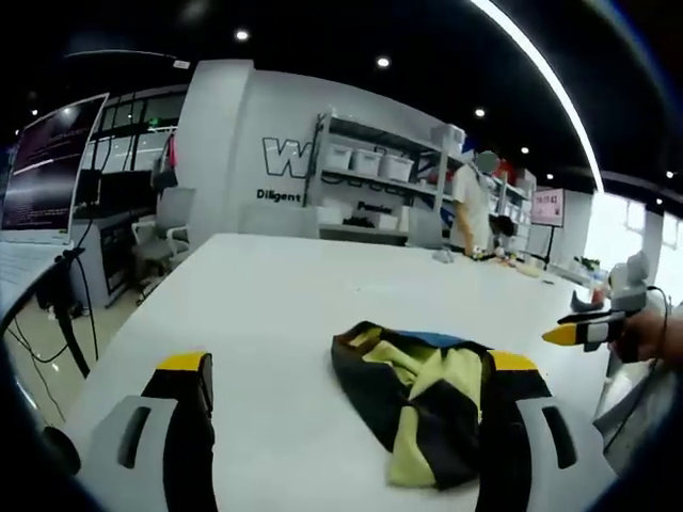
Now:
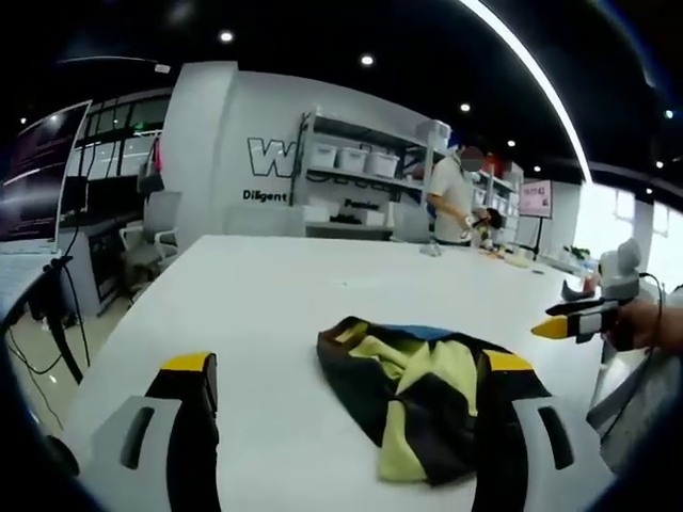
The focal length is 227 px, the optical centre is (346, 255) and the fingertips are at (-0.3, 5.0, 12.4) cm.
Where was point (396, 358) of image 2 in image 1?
[409, 365]
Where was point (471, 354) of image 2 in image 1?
[480, 361]
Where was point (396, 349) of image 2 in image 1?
[409, 355]
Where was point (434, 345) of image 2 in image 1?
[446, 352]
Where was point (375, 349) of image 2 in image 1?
[388, 354]
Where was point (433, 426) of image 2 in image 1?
[446, 434]
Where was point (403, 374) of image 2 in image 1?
[416, 381]
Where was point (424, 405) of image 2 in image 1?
[437, 413]
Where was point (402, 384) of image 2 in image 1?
[415, 390]
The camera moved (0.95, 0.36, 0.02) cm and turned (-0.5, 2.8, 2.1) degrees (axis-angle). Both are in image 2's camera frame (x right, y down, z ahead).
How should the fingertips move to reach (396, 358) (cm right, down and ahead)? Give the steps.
In image 1: (409, 365)
Lens distortion: too large to triangulate
Depth: about 26.7 cm
Right of the camera: about 6.5 cm
Down from the camera: about 13.4 cm
Offset = (right, down, depth) - fingertips = (6.5, 13.4, 26.7) - (-0.3, 5.0, 12.4) = (6.8, 8.4, 14.3) cm
Between the fingers? no
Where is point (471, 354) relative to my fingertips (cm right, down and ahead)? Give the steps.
In image 1: (480, 361)
Lens distortion: too large to triangulate
Depth: about 27.0 cm
Right of the camera: about 18.1 cm
Down from the camera: about 14.4 cm
Offset = (right, down, depth) - fingertips = (18.1, 14.4, 27.0) - (-0.3, 5.0, 12.4) = (18.4, 9.4, 14.6) cm
Between the fingers? no
